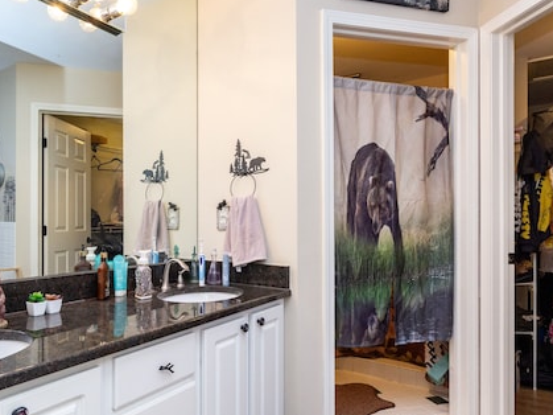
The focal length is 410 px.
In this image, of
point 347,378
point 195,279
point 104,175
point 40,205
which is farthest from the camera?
point 347,378

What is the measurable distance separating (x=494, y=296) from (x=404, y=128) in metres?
1.00

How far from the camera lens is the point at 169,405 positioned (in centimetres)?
131

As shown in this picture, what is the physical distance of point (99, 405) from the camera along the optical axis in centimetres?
107

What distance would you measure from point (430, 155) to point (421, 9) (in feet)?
2.46

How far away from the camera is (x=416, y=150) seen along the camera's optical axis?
240cm

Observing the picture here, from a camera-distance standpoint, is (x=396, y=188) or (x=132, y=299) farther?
(x=396, y=188)

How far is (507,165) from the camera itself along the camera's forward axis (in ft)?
7.60

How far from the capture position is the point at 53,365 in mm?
929

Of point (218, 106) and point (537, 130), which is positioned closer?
point (218, 106)

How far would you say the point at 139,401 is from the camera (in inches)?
47.3

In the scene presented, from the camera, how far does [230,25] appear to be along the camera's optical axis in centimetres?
231

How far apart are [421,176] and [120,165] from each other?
5.30ft

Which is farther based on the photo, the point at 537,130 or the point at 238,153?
the point at 537,130

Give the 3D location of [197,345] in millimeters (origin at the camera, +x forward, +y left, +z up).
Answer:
(1454, 291, -504)

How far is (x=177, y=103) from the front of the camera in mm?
2368

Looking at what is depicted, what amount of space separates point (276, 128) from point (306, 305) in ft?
2.91

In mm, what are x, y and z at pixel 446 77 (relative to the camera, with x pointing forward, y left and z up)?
(3727, -1402, 1079)

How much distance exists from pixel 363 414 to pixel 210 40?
7.85 ft

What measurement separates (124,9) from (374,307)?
6.54 ft

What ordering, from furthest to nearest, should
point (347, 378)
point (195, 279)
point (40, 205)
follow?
point (347, 378) → point (195, 279) → point (40, 205)

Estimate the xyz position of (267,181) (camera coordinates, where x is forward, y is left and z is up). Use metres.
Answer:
(2.11, 0.05, 0.13)

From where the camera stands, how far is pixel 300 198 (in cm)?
203
